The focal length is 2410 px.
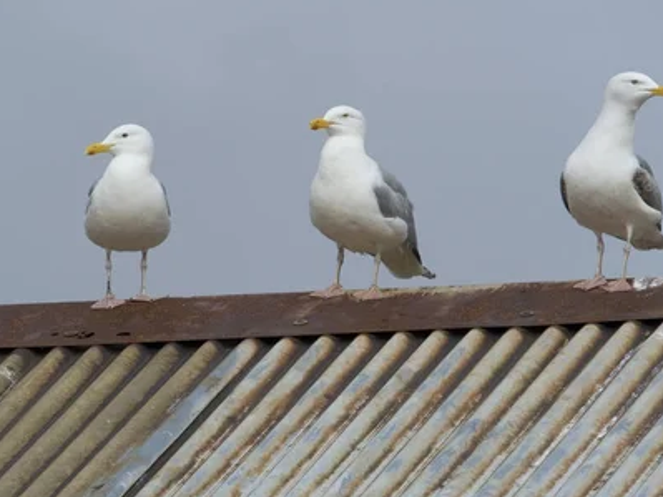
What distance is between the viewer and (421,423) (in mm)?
12214

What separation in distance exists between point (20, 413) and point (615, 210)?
151 inches

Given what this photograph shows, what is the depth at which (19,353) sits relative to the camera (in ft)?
46.4

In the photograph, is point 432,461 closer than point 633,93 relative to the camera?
Yes

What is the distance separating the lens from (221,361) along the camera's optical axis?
1354 centimetres

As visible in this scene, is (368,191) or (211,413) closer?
(211,413)

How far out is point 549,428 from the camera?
11815 millimetres

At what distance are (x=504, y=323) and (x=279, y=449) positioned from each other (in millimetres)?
1489

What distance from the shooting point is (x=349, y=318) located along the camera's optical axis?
13506 mm

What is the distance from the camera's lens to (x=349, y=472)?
1191cm

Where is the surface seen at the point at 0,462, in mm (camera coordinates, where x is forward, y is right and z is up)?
(12912, -1772, -1149)

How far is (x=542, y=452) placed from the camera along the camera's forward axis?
1163 centimetres

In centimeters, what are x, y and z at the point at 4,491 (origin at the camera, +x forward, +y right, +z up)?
(1262, -171, -127)

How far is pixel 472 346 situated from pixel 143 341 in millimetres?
2126

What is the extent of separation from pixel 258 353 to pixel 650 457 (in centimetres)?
294

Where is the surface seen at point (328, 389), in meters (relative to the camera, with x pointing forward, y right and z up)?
(12.80, -0.02, -0.75)

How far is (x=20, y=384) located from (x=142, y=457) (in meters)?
1.45

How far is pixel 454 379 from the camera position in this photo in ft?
41.2

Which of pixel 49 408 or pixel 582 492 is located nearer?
pixel 582 492

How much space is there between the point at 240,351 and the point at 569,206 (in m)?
2.48

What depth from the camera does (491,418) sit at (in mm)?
12058
